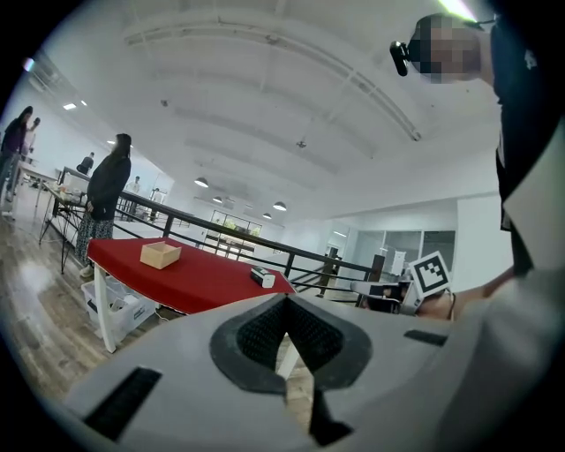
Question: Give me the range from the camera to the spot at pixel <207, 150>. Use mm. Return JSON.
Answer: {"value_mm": 4334}

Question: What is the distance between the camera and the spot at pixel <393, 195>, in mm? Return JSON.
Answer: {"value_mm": 2104}

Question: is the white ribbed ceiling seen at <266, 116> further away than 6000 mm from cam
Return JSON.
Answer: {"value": false}

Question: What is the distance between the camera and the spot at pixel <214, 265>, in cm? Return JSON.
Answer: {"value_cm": 86.6}

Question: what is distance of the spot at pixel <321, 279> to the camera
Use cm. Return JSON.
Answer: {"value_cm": 327.2}

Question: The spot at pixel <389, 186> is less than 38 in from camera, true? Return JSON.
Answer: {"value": false}

